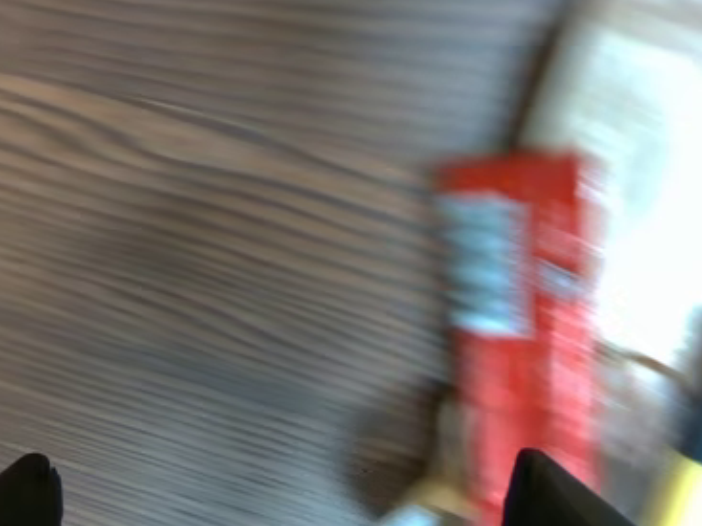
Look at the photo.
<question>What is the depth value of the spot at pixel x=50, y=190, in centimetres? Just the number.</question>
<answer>17.9</answer>
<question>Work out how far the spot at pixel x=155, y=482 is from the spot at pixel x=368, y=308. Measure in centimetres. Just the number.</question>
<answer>9.2</answer>
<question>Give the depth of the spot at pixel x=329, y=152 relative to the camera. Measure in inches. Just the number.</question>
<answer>7.0</answer>
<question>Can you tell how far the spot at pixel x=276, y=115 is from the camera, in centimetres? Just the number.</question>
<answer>17.6</answer>
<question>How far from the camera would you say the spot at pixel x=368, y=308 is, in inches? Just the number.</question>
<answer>7.4</answer>
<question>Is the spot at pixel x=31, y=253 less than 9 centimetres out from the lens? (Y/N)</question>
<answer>N.</answer>
